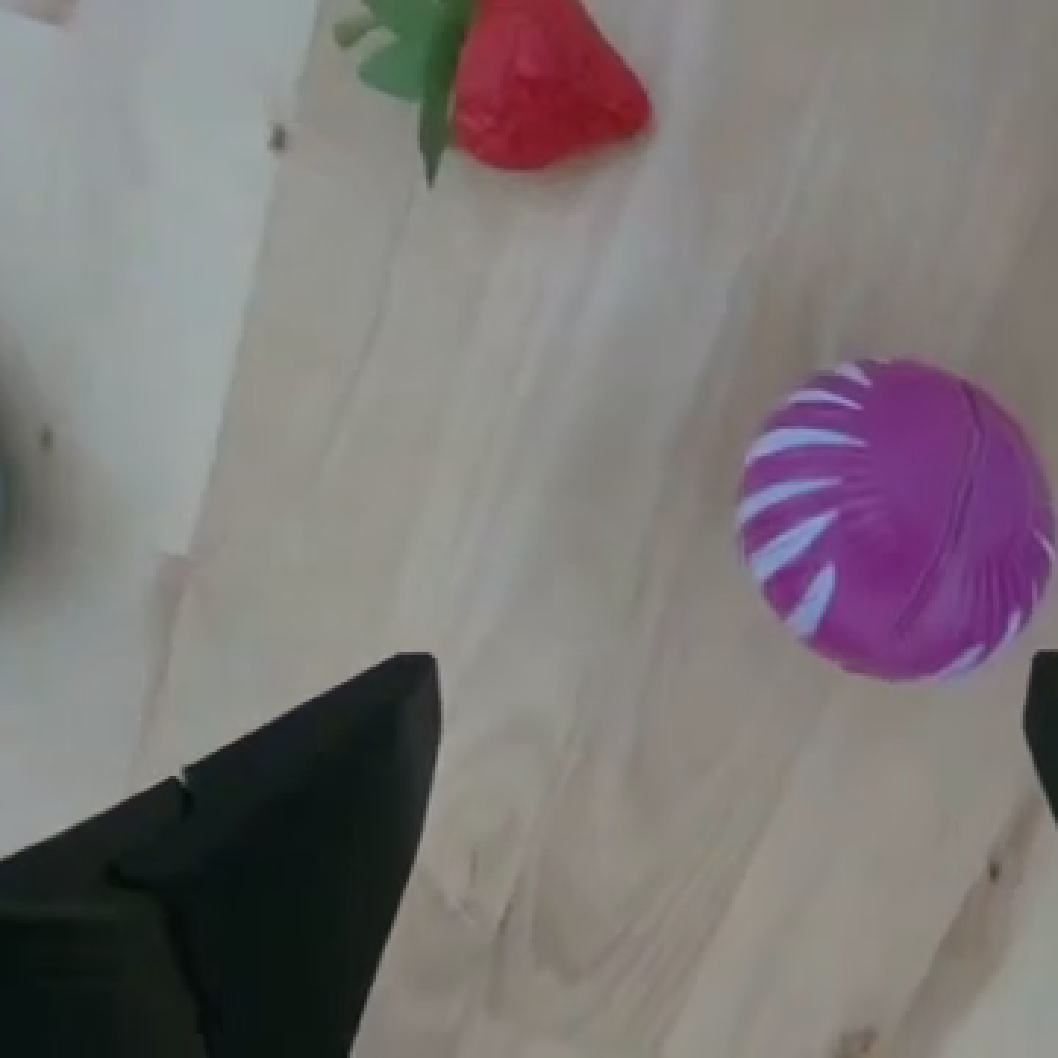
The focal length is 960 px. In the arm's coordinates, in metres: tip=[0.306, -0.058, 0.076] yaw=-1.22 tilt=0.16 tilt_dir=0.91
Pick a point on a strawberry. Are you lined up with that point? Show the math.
Strawberry: pixel (512, 72)
Going straight down, the gripper lands at: (741, 590)
Gap right in the image ≈ -0.039 m
Gap up in the image ≈ 0.083 m
Image right, in the arm's axes = (cos(yaw), sin(yaw)) = (cos(-1.22), sin(-1.22)) = (0.344, -0.939)
Image up, in the arm's axes = (-sin(yaw), cos(yaw)) = (0.939, 0.344)
Move = gap right · image right + gap up · image up = -0.039 · (0.344, -0.939) + 0.083 · (0.939, 0.344) = (0.065, 0.065) m
Goal = tip + move = (0.306, -0.058) + (0.065, 0.065) = (0.371, 0.007) m
Distance to move = √(0.065² + 0.065²) = 0.092 m
Lined up (within 0.02 m)? 0.092 ≥ 0.02, so no
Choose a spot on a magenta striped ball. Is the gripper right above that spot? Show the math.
Magenta striped ball: pixel (897, 527)
Going straight down, the gripper lands at: (741, 590)
Gap right in the image ≈ 0.024 m
Gap up in the image ≈ 0.013 m
Image right, in the arm's axes = (cos(yaw), sin(yaw)) = (cos(-1.22), sin(-1.22)) = (0.344, -0.939)
Image up, in the arm's axes = (-sin(yaw), cos(yaw)) = (0.939, 0.344)
Move = gap right · image right + gap up · image up = 0.024 · (0.344, -0.939) + 0.013 · (0.939, 0.344) = (0.020, -0.018) m
Goal = tip + move = (0.306, -0.058) + (0.020, -0.018) = (0.326, -0.076) m
Distance to move = √(0.020² + (-0.018)²) = 0.027 m
Lined up (within 0.02 m)? 0.027 ≥ 0.02, so no
